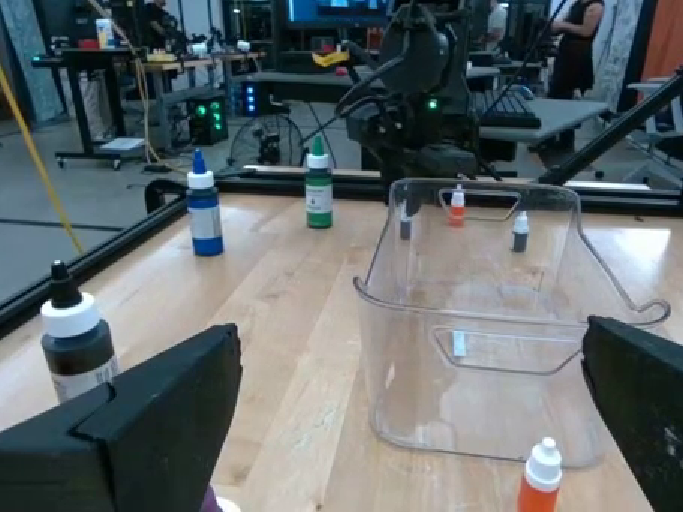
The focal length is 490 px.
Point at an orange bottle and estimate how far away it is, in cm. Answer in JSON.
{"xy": [544, 464], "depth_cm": 23.4}
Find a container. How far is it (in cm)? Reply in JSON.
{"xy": [477, 364], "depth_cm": 26.9}
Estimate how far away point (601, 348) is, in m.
0.10
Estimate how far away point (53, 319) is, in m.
0.26
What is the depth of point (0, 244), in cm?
250.9
